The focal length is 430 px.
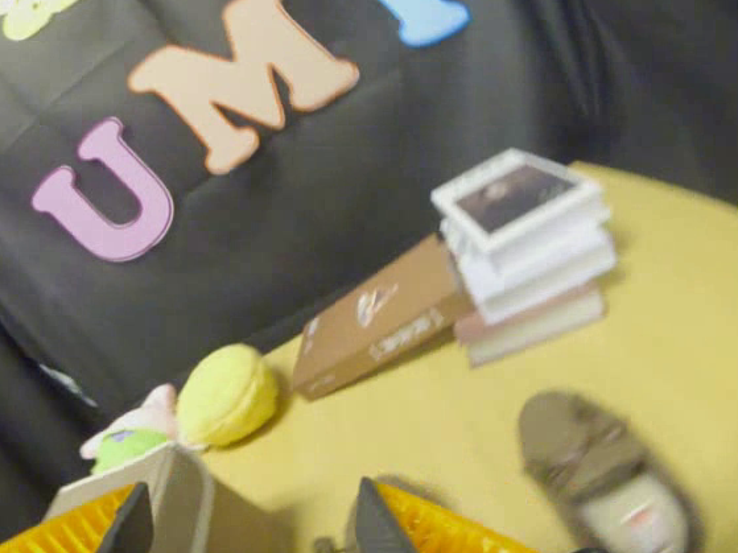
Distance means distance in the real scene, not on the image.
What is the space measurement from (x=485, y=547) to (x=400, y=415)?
0.404 metres

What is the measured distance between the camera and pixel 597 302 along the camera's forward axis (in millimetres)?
441

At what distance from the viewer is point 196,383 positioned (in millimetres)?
579

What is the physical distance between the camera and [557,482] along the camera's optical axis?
0.780 ft

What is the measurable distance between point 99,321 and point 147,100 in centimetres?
61.8

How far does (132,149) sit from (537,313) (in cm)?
82.6

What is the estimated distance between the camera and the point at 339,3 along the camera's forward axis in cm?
69.9

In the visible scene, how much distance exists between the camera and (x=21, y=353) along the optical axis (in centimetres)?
80.7

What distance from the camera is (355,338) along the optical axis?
577 millimetres

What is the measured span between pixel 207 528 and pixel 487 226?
0.493 metres

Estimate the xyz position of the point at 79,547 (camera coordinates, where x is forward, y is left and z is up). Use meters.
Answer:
(0.071, 0.069, -0.079)

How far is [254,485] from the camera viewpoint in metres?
0.465

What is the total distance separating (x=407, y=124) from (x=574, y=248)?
0.487 m

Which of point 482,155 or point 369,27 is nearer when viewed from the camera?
point 369,27

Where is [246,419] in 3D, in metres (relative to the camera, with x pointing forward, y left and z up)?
(0.553, 0.165, -0.227)

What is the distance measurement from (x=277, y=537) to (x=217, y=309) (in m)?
0.676

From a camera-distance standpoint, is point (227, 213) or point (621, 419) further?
point (227, 213)

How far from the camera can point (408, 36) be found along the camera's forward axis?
0.737m

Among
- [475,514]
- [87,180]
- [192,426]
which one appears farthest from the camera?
[87,180]

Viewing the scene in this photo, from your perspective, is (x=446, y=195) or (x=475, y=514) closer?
(x=475, y=514)

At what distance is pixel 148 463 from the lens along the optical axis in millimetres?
315

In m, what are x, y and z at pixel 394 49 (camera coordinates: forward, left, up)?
(0.749, -0.080, 0.512)

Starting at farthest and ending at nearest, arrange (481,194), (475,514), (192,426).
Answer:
(481,194) > (192,426) > (475,514)
